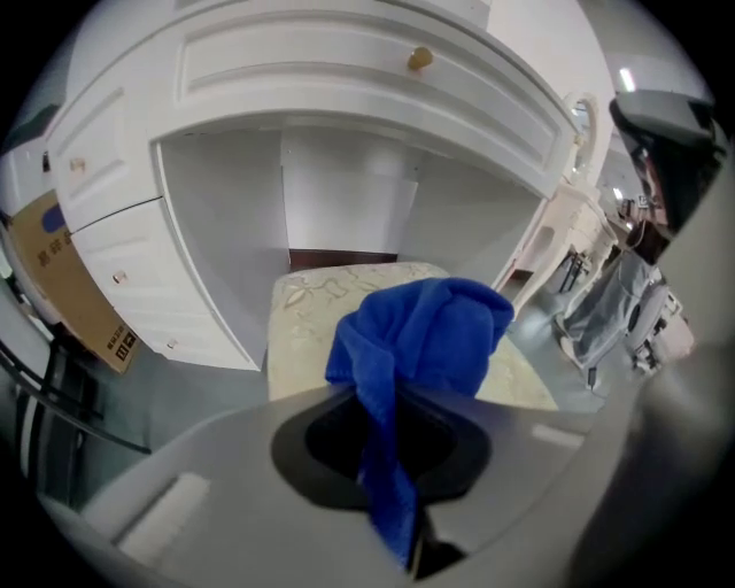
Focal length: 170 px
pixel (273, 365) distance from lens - 12 centimetres
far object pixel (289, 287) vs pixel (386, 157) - pixel (386, 157)
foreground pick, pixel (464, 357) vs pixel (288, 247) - pixel (464, 357)
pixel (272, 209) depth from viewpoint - 54 centimetres
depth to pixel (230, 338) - 33 centimetres
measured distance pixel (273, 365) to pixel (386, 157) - 77 centimetres
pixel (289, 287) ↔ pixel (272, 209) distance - 54 centimetres
